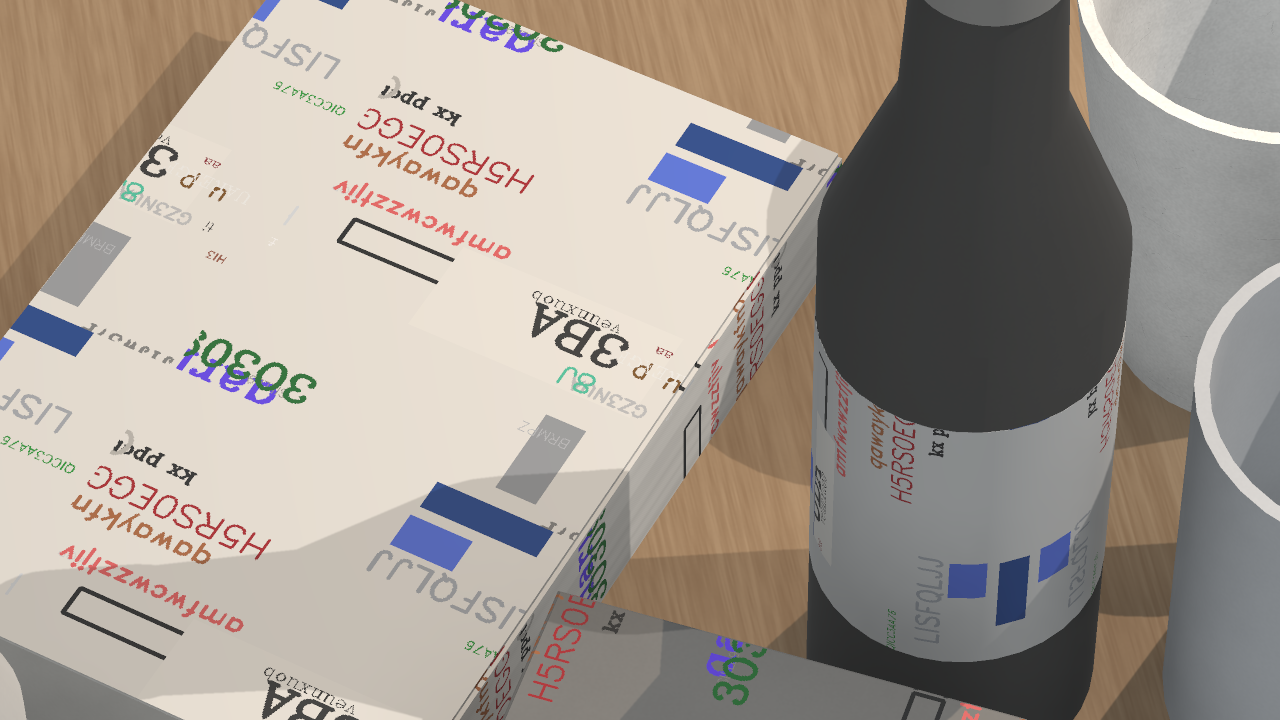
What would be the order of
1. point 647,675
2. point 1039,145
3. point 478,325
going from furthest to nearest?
point 478,325, point 647,675, point 1039,145

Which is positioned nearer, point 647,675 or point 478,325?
point 647,675

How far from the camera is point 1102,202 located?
108.3cm

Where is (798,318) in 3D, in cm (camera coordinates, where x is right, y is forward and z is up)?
(3.5, 126.5, 0.9)

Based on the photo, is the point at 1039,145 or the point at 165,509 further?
the point at 165,509

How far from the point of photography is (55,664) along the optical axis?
117.6 centimetres

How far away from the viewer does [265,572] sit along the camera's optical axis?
1.184 metres

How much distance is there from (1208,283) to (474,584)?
6.51 inches

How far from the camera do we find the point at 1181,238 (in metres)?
1.195

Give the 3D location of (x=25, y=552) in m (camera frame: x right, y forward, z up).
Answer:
(-0.126, 1.188, -0.039)

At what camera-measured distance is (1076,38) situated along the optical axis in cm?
131.5

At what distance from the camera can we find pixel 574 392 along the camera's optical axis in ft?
3.979

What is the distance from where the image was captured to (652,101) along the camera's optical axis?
1.263 metres

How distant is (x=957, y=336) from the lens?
108.0 centimetres

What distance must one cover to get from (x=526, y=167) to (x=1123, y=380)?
0.450 ft

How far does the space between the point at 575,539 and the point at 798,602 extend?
2.22 inches

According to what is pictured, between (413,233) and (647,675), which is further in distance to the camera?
(413,233)

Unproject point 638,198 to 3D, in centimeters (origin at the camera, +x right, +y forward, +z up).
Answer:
(0.0, 124.6, 3.5)

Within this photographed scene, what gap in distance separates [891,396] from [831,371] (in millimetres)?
18

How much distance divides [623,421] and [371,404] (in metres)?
0.053

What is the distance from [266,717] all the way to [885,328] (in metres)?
0.163

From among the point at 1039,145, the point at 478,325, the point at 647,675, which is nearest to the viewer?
the point at 1039,145

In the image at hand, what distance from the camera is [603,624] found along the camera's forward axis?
1.140 metres
